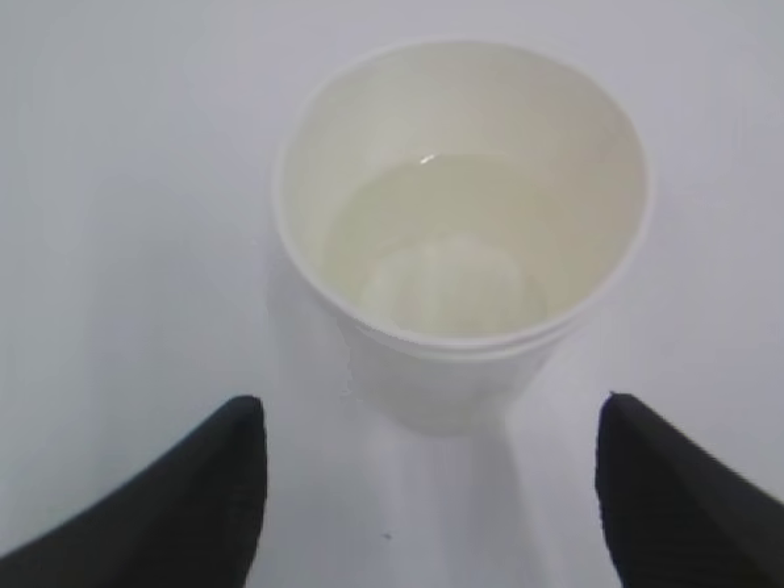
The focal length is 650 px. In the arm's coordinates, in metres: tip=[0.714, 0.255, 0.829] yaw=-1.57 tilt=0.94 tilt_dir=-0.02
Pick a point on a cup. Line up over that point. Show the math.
Cup: pixel (451, 384)
Going straight down, the gripper lands at: (422, 518)
Gap right in the picture ~ 0.008 m
Gap up in the picture ~ 0.037 m
Picture right, in the arm's axes = (cos(yaw), sin(yaw)) = (cos(-1.57), sin(-1.57)) = (0.001, -1.000)
Picture up, in the arm's axes = (-sin(yaw), cos(yaw)) = (1.000, 0.001)
Move = gap right * picture right + gap up * picture up = 0.008 * (0.001, -1.000) + 0.037 * (1.000, 0.001) = (0.037, -0.008) m
Target = tip + move = (0.714, 0.255) + (0.037, -0.008) = (0.751, 0.247) m
Distance to move = sqrt(0.037**2 + (-0.008)**2) = 0.038 m
Lined up already (within 0.02 m)? 0.038 >= 0.02, so no
